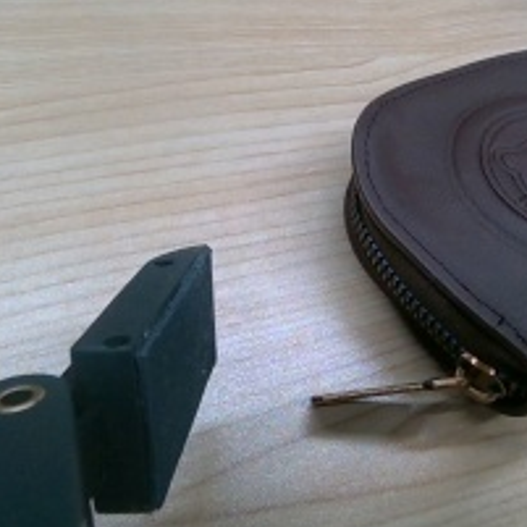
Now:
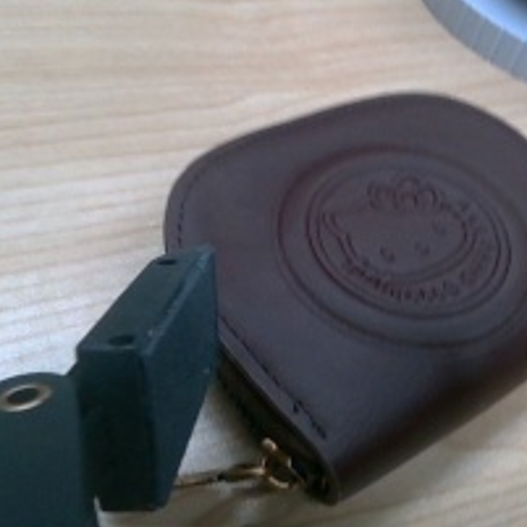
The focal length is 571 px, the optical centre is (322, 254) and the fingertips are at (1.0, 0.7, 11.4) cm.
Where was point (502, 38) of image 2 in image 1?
out of view
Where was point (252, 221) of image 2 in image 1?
[429, 159]
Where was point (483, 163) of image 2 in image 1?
out of view
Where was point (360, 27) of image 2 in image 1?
out of view
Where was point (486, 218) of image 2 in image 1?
out of view
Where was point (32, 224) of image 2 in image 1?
[204, 168]
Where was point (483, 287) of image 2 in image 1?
out of view
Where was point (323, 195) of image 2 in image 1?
[490, 137]
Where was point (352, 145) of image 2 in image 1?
[507, 94]
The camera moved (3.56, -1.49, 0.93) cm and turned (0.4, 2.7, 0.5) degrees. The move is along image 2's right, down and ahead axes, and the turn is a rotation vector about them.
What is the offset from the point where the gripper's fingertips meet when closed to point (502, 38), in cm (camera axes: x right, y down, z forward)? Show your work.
In image 1: out of view, so can't triangulate
Depth ~ 23.6 cm
Right of the camera = (x - centre x) * depth / focal length = (502 - 322) * 23.6 / 571 = 7.4 cm
Down from the camera = (y - centre y) * depth / focal length = (38 - 254) * 23.6 / 571 = -8.9 cm
From the fingertips = (right, down, depth) - fingertips = (7.4, -8.9, 23.6) - (1.0, 0.7, 11.4) = (6.4, -9.6, 12.2) cm
Between the fingers? no
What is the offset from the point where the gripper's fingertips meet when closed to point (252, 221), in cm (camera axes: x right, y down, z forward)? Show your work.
In image 1: (429, 159)
Lens distortion: small
Corrected for the turn = (429, 159) rotated by (-0.4, -2.7, -0.5) degrees = (400, 163)
Shift in x = 400 - 252 = 148 px
Pixels from centre = 400 - 322 = 78 px
Depth = (focal length * move right - pixels from centre * move ahead) / shift = (571 * 3.56 - 78 * 0.93) / 148 = (2032.76 - 72.54) / 148 = 1960.22 / 148 = 13.2 cm
Right of the camera = (x - centre x) * depth / focal length = (252 - 322) * 13.2 / 571 = -1.6 cm
Down from the camera = (y - centre y) * depth / focal length = (221 - 254) * 13.2 / 571 = -0.8 cm
From the fingertips = (right, down, depth) - fingertips = (-1.6, -0.8, 13.2) - (1.0, 0.7, 11.4) = (-2.6, -1.5, 1.8) cm
Between the fingers? no
